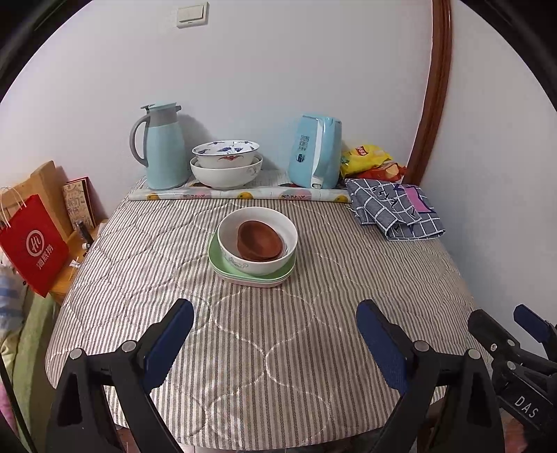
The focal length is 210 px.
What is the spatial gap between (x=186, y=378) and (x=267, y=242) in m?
0.237

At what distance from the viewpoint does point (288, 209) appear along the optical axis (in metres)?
0.503

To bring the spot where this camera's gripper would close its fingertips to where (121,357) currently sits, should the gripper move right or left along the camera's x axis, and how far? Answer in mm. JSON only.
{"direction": "left", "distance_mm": 61}

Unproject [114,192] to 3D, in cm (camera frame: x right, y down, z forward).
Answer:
(-61.7, -19.1, 63.6)

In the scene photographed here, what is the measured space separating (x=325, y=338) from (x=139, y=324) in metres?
0.280

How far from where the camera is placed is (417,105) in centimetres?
52.2

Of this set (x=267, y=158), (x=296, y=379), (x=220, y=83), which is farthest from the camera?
(x=267, y=158)

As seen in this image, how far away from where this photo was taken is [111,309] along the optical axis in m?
0.268

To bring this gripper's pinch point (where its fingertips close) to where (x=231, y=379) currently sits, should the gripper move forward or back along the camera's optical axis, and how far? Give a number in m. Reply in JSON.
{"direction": "forward", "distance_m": 0.098}

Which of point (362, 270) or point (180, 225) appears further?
point (180, 225)

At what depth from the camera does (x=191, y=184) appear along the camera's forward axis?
1.851 ft

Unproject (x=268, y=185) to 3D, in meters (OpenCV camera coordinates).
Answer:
(-0.018, -0.160, 0.585)

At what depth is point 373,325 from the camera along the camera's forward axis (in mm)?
94

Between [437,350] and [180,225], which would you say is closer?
[437,350]

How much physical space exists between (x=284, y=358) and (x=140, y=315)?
0.751 feet

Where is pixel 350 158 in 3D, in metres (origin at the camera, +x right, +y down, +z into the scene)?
(0.227, -0.253, 0.585)

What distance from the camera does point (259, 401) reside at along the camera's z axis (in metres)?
0.210

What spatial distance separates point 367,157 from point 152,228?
0.612 metres

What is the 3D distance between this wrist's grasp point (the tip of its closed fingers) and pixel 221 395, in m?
0.186

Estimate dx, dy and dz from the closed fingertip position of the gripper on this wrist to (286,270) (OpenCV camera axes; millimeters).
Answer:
(18, 7, 191)

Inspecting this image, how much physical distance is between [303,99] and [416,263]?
1.772ft

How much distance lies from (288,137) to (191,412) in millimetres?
696

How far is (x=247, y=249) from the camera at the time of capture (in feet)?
1.003

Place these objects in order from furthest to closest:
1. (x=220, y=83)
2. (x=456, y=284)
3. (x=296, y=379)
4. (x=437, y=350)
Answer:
(x=220, y=83)
(x=456, y=284)
(x=437, y=350)
(x=296, y=379)

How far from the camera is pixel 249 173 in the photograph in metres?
0.497

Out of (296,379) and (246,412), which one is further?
(296,379)

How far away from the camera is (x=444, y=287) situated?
1.177 ft
